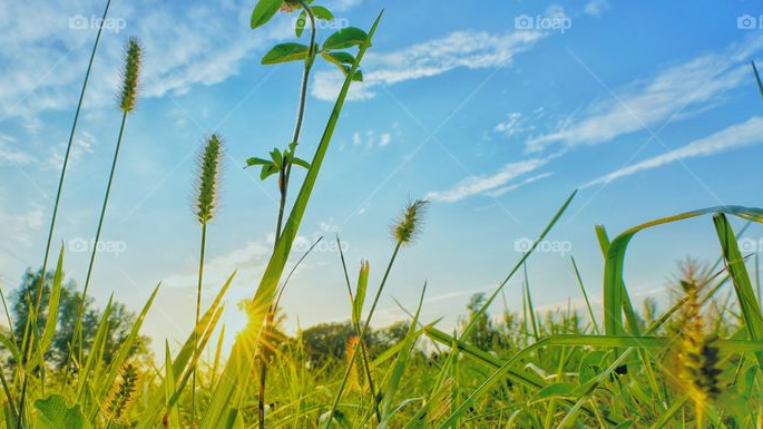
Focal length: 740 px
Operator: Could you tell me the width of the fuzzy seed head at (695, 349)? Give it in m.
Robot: around 0.013 m
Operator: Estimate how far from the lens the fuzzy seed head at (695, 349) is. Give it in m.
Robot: around 0.226 m
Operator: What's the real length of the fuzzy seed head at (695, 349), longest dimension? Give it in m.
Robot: around 0.042 m
